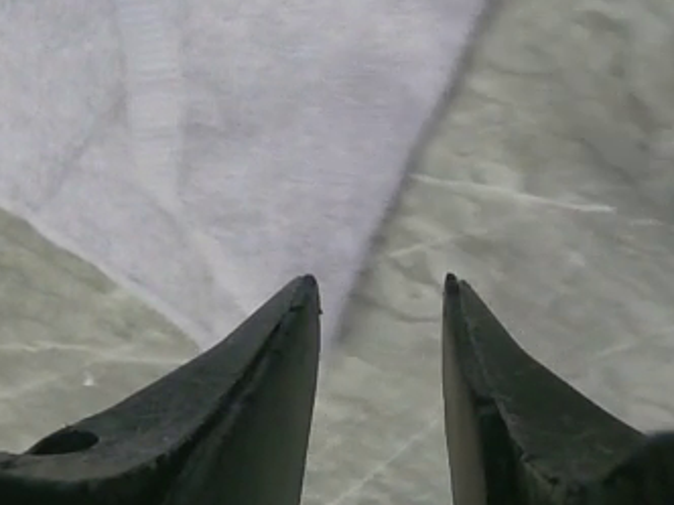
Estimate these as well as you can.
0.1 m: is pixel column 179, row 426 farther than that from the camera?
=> no
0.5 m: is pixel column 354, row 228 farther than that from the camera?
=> no
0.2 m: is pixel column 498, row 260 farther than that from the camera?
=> yes
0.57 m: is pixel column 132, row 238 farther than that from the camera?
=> no
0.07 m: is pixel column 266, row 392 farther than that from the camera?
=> yes
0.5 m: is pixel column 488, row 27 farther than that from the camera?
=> no
